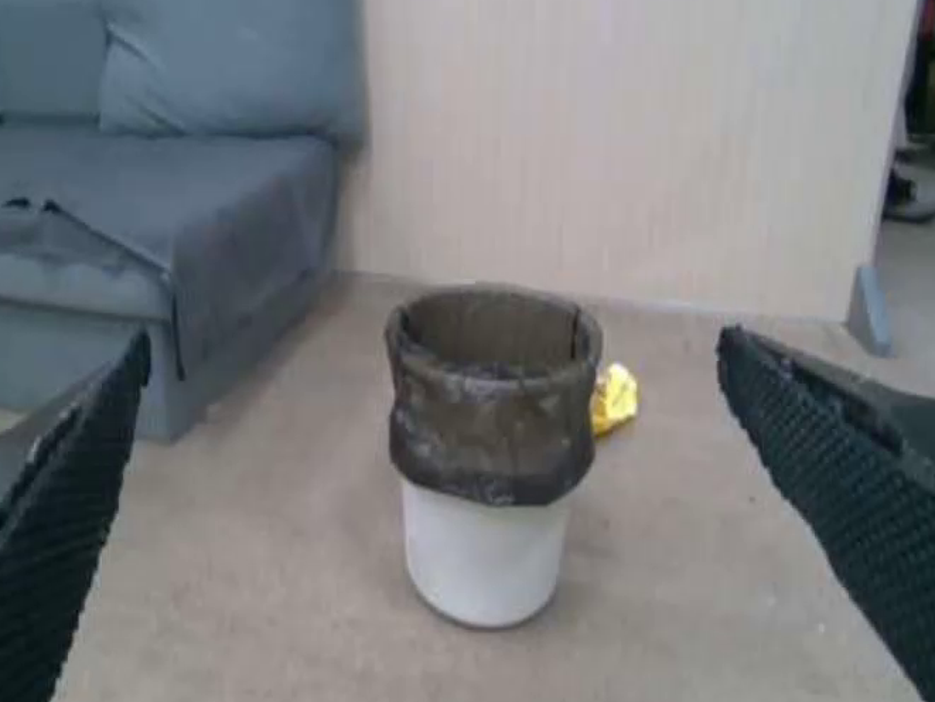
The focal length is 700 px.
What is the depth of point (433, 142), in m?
1.71
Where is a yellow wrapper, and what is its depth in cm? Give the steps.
Location: (616, 388)
Opposite edges: (614, 364), (614, 428)
Apparent size = 428 − 364 = 64 px
Actual size ≈ 11.5 cm
Depth = focal length × actual size / apparent size = 700 × 11.5 / 64 = 125.8 cm
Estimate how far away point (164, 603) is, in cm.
87.9
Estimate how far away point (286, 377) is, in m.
1.38
